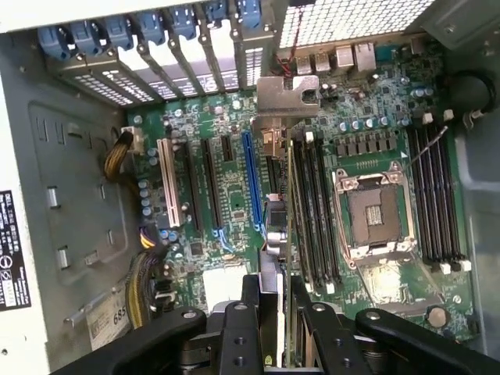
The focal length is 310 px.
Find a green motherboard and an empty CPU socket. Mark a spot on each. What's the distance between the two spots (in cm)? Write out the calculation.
Green motherboard: pixel (226, 183), depth ≈ 30.8 cm
Empty CPU socket: pixel (375, 213), depth ≈ 30.8 cm
Gap across the image ≈ 15.2 cm
Depth gap = 30.8 − 30.8 = 0.0 cm
Total distance = √(gap across the image² + depth gap²) = √(15.2² + 0.0²) = 15.2 cm
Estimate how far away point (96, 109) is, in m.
0.261
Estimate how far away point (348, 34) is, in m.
0.256
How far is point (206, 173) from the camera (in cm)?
30.2
